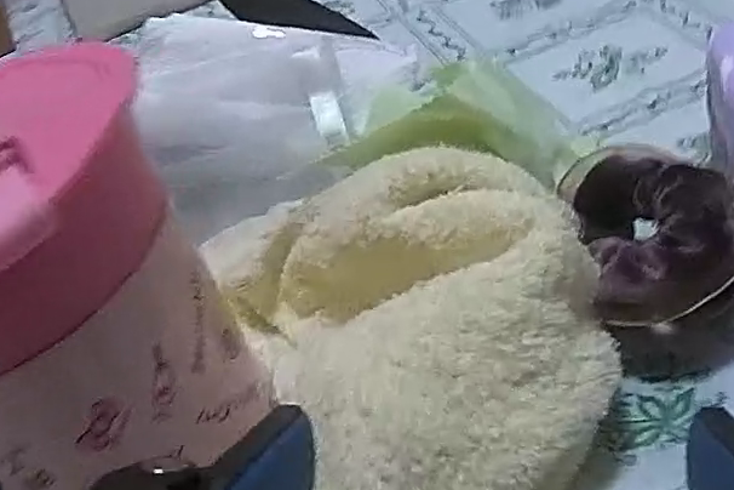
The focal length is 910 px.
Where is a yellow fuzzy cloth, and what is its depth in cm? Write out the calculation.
Position in the image: (417, 303)
Edge pixels: (280, 398), (605, 334)
Span in the image = √((605 − 280)² + (398 − 334)²) = 331 px
Real span ≈ 8.3 cm
Distance from the camera = focal length × real span ÷ span in the image = 910 × 8.3 ÷ 331 = 22.8 cm
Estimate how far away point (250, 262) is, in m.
0.268
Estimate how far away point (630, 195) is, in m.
0.255
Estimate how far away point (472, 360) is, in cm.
20.6
